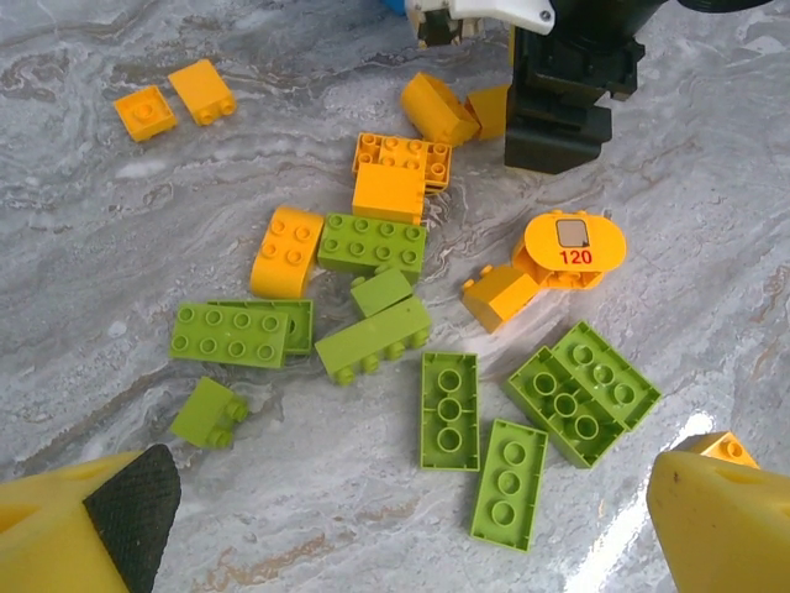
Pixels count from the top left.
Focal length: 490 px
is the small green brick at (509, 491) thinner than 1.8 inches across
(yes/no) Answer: Yes
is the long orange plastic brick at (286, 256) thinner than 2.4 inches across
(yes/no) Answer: Yes
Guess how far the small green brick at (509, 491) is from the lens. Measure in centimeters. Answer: Depth: 26.4 centimeters.
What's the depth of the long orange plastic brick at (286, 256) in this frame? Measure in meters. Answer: I'd say 0.293 meters.
